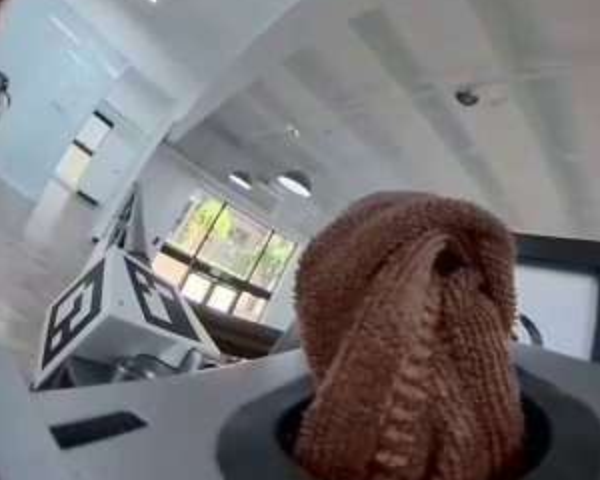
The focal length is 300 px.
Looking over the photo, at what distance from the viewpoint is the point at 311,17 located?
4.367 feet

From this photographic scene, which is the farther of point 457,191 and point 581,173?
point 457,191

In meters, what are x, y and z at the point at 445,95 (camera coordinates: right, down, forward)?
(1.680, -1.775, 3.103)

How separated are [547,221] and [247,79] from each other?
5449 millimetres

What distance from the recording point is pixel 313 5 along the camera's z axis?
1.246 meters

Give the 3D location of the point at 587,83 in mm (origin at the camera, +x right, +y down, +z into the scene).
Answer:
(2508, -1402, 1645)

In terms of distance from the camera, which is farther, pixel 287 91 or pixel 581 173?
pixel 287 91

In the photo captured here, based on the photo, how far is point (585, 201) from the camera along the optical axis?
314.6 centimetres

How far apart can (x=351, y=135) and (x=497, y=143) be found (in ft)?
8.913

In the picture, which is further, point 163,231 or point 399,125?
point 163,231

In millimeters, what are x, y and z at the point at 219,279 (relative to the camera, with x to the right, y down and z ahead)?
(-2496, 1202, 9943)

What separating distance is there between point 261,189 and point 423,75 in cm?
653.5

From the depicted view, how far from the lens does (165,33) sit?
502.8 cm

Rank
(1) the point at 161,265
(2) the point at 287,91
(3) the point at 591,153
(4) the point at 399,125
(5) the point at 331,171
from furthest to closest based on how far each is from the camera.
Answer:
1. (1) the point at 161,265
2. (5) the point at 331,171
3. (2) the point at 287,91
4. (4) the point at 399,125
5. (3) the point at 591,153

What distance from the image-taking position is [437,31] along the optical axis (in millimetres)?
2353

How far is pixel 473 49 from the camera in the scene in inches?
89.15

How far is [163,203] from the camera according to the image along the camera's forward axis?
852.7cm

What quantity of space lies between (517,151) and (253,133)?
6.432 meters

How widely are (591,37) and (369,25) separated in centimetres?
235.0

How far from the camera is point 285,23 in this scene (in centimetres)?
149.0

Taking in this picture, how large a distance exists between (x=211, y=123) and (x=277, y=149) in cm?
203.0

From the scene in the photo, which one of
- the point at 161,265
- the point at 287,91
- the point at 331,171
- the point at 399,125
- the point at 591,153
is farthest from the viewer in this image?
the point at 161,265

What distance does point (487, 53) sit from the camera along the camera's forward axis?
7.183 feet
